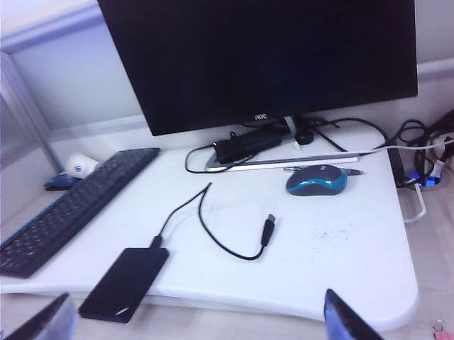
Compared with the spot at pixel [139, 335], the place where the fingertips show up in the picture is higher.
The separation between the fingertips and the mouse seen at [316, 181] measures 431 millimeters.
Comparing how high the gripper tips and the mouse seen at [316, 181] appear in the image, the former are lower.
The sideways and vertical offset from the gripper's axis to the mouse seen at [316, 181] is 134 millimeters to the right and 198 millimeters down.
